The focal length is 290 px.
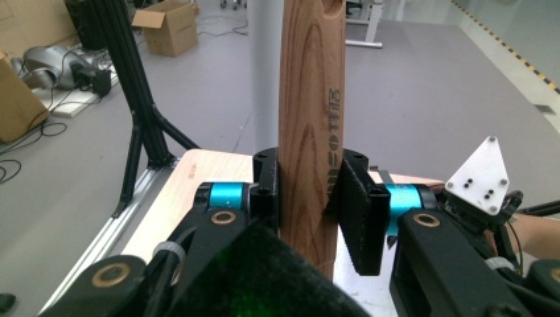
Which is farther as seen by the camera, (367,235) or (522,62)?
(522,62)

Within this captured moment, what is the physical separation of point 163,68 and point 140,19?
0.42m

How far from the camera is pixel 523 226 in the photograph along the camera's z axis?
0.38 meters

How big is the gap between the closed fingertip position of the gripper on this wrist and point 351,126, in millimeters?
1735

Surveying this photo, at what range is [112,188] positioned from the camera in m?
1.37

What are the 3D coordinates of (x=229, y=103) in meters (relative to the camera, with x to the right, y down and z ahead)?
(-0.343, -0.370, 1.926)

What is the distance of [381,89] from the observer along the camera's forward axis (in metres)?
2.15

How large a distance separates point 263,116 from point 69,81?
228.6cm

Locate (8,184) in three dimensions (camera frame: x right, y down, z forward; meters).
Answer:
(-1.308, 0.123, 1.371)

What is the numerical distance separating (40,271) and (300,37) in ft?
4.60

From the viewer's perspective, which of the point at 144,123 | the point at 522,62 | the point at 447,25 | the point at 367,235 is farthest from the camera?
the point at 447,25

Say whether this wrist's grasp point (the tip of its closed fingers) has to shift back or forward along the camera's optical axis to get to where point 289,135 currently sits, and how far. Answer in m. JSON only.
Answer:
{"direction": "back", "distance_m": 0.020}

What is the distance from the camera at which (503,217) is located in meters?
0.30

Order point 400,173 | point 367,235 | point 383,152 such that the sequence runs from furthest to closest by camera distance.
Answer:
point 383,152
point 400,173
point 367,235

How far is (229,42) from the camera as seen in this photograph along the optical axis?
2747 millimetres

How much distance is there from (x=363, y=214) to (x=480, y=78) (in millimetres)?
2855

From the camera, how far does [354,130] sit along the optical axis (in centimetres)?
174.9

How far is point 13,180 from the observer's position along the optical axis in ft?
4.56

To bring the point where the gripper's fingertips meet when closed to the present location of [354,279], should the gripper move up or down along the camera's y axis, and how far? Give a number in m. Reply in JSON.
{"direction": "down", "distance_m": 0.175}

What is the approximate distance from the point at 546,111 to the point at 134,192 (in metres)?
2.64

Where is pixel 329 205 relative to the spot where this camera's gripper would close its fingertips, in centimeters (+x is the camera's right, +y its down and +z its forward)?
(0.7, 0.8, -1.7)

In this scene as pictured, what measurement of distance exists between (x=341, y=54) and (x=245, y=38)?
3004mm

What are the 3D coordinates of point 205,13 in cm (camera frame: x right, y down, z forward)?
(-89.8, -174.0, 342.5)

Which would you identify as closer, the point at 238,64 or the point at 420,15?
the point at 238,64

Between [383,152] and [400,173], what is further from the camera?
[383,152]

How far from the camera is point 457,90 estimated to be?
7.107 feet

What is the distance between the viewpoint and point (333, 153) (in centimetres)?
9.3
